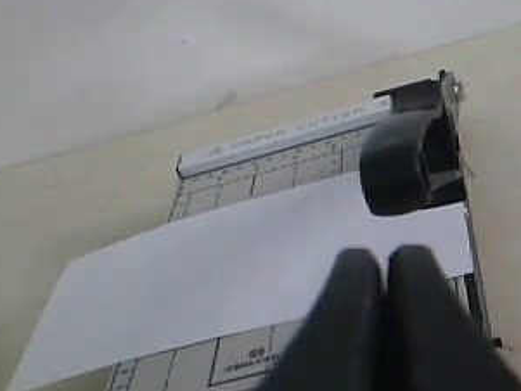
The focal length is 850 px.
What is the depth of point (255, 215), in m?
0.499
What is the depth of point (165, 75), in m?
0.709
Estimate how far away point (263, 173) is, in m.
0.540
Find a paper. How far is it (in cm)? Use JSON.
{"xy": [241, 267], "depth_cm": 45.9}
